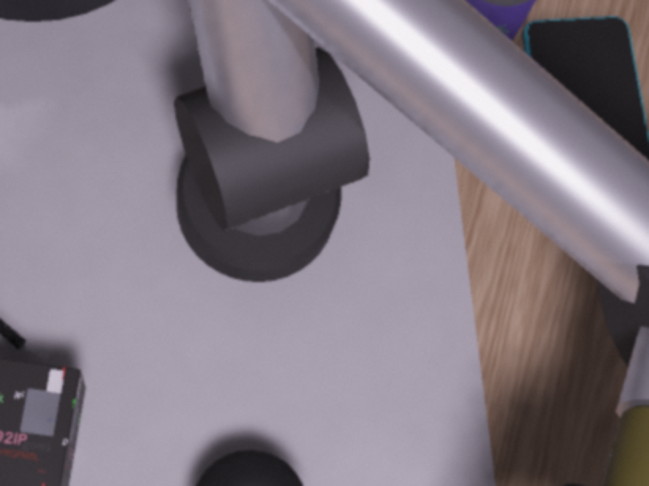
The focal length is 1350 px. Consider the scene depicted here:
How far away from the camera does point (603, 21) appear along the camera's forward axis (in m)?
0.908

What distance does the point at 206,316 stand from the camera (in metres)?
0.828

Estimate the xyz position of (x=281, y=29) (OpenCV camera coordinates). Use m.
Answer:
(-0.020, -0.103, 0.652)

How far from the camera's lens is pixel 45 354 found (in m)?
0.810

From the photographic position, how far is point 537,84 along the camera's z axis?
0.622m

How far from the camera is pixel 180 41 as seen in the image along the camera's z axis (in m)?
0.877

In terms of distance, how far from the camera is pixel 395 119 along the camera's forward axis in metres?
0.879

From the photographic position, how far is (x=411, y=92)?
2.030ft

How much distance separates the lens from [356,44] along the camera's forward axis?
2.014 feet

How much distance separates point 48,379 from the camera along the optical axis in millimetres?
748
